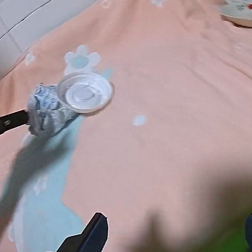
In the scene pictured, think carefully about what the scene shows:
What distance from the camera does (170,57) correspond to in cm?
37.0

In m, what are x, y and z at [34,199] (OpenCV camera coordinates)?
(-0.134, 0.096, 0.273)

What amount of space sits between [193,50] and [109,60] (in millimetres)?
215

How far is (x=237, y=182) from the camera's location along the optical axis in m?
0.15

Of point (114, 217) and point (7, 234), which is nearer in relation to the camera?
point (114, 217)

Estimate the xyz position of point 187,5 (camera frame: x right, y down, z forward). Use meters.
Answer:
(0.120, -0.277, 0.417)

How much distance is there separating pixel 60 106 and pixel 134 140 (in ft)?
0.52

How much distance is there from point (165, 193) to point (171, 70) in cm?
21.6

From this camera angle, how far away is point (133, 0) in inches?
18.05

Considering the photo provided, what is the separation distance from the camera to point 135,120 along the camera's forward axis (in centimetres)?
28.0

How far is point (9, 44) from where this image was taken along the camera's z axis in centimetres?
49.6

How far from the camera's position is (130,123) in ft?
0.93

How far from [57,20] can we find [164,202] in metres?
0.53

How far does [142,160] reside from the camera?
0.729ft

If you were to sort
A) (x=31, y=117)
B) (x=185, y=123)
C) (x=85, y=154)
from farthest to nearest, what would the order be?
(x=31, y=117) → (x=85, y=154) → (x=185, y=123)

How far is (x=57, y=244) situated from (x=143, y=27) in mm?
459

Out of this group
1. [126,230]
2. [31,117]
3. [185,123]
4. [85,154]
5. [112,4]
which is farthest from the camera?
[112,4]

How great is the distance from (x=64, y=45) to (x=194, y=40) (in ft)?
1.05

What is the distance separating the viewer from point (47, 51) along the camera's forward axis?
0.51 meters

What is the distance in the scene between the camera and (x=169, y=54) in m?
0.38

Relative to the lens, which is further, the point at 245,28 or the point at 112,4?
the point at 112,4

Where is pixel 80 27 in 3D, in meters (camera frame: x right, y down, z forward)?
(-0.127, -0.253, 0.506)
